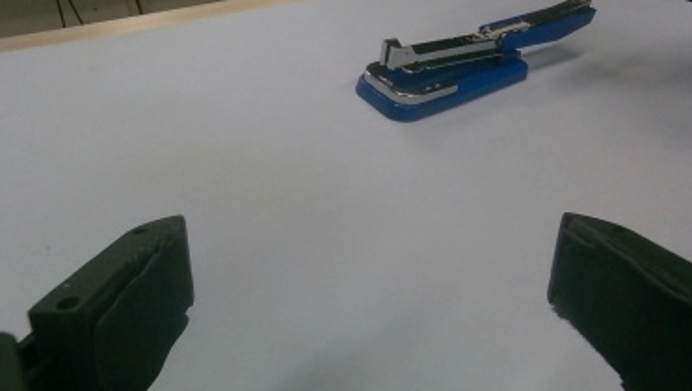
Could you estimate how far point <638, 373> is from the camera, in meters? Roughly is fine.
About 0.07 m.

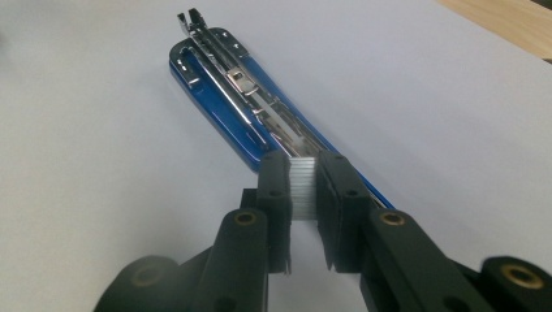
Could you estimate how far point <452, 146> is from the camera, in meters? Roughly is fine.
About 0.19 m.

